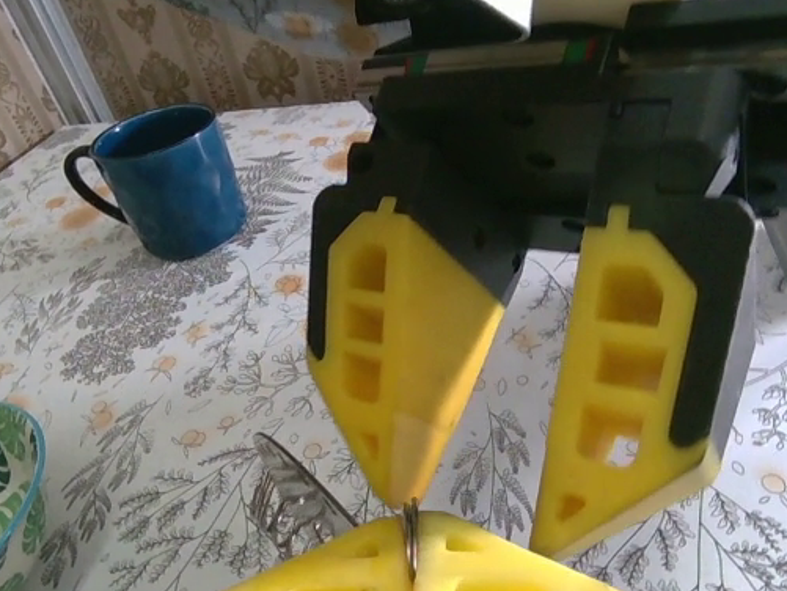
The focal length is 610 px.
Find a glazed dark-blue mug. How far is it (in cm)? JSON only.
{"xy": [165, 164], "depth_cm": 39.8}
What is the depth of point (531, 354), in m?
0.325
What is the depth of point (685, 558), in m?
0.231
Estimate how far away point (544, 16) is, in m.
0.118
